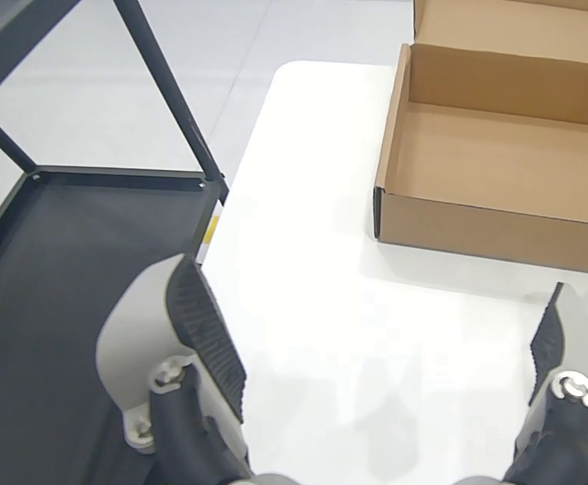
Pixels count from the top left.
camera-to-black shelf cart at pixel (26, 293) distance ... 604 millimeters
distance from camera to the spot at (47, 483) ... 418 millimeters
the black shelf cart at pixel (26, 293) to the spot at (444, 38) dist ... 680 millimeters
measured depth of the spot at (353, 146) ... 393 millimeters
sensor-to-spot at (493, 235) distance ... 272 millimeters
the spot at (267, 73) z distance from camera ... 1646 millimeters
the spot at (444, 38) distance from lens ... 392 millimeters
